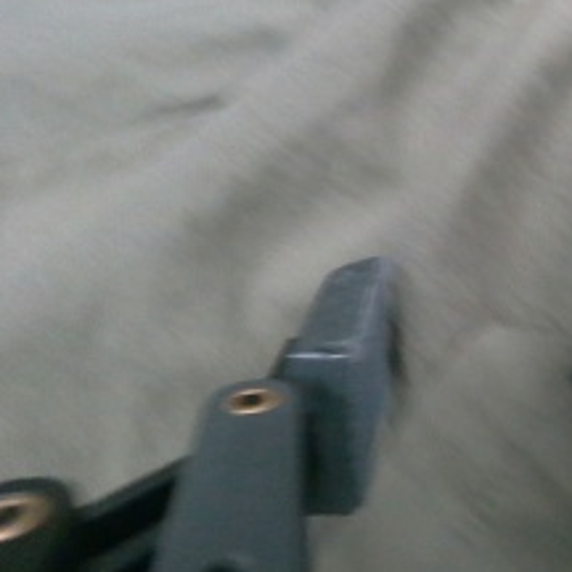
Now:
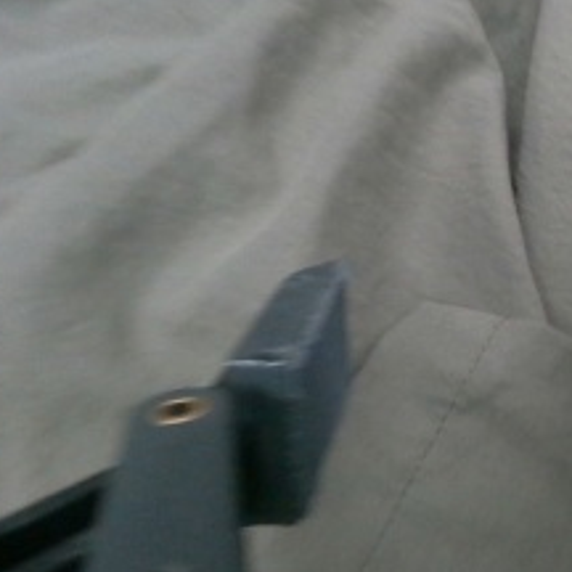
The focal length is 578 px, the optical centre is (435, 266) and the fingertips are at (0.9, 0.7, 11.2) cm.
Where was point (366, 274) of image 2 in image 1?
[476, 274]
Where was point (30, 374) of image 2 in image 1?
[144, 343]
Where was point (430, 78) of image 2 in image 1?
[560, 80]
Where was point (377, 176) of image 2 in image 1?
[505, 175]
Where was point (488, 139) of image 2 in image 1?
out of view
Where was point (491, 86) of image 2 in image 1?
out of view
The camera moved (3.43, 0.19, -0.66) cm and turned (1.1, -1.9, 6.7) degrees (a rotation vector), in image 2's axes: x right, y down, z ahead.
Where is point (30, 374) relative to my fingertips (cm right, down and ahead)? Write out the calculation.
Same point in image 1: (144, 343)
Lens distortion: small
Without the rotation = (144, 343) rotated by (-1.1, 1.9, -6.7) degrees = (178, 385)
Parallax in x = 178 − 30 = 148 px
Pixels from centre = 178 − 435 = -257 px
Depth = (focal length × move right − pixels from centre × move ahead) / parallax = (578 × 3.43 − (-257) × (-0.66)) / 148 = (1982.54 − 169.62) / 148 = 1812.92 / 148 = 12.2 cm
Right of the camera ≈ -8.7 cm
Down from the camera ≈ 2.3 cm
Offset = (right, down, depth) − fingertips = (-8.7, 2.3, 12.2) − (0.9, 0.7, 11.2) = (-9.6, 1.6, 1.0) cm
Would the fingertips close on that exact spot? no
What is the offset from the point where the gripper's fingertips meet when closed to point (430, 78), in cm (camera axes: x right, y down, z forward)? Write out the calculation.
Same point in image 1: (560, 80)
Lens distortion: small
Without the rotation = (560, 80) rotated by (-1.1, 1.9, -6.7) degrees = (557, 76)
Parallax in x = 557 − 430 = 127 px
Pixels from centre = 557 − 435 = 122 px
Depth = (focal length × move right − pixels from centre × move ahead) / parallax = (578 × 3.43 − 122 × (-0.66)) / 127 = (1982.54 − (-80.52)) / 127 = 2063.06 / 127 = 16.2 cm
Right of the camera = (x − centre x) × depth / focal length = (430 − 435) × 16.2 / 578 = -0.1 cm
Down from the camera = (y − centre y) × depth / focal length = (78 − 266) × 16.2 / 578 = -5.3 cm
Offset = (right, down, depth) − fingertips = (-0.1, -5.3, 16.2) − (0.9, 0.7, 11.2) = (-1.0, -6.0, 5.0) cm
Would the fingertips close on that exact spot? no
